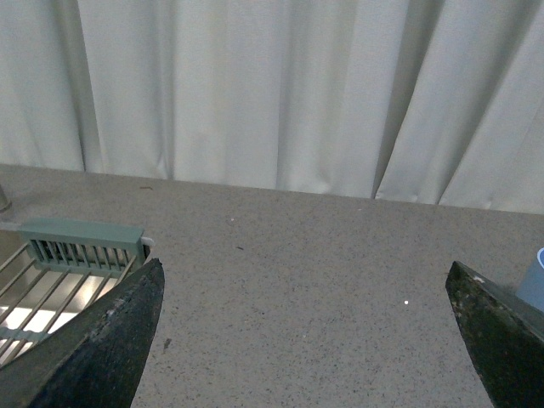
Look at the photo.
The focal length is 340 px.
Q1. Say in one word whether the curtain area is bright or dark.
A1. Bright

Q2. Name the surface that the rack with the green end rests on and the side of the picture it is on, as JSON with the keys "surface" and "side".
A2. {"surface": "grey speckled surface", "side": "left"}

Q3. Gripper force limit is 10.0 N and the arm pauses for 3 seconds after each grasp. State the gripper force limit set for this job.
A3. 10.0 N

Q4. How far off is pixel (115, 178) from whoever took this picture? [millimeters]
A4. 656 millimetres

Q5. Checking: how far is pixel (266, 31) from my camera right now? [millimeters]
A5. 505 millimetres

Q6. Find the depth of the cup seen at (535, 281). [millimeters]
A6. 380 millimetres

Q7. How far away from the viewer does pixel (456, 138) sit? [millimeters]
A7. 590 millimetres

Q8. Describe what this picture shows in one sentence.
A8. Two dark gripper fingers reach over a grey speckled surface with a green-ended rack at the left, a partly visible blue object at the right edge and a pale curtain behind.

